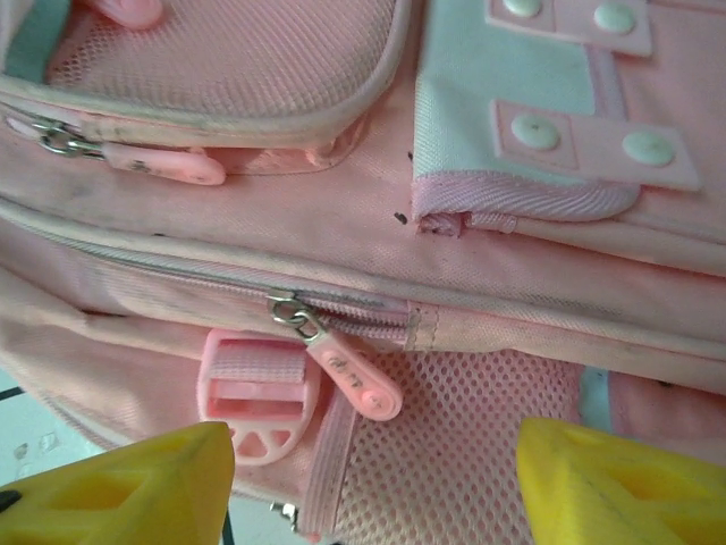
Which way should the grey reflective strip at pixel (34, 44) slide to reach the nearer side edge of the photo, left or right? Left
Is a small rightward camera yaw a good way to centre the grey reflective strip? No
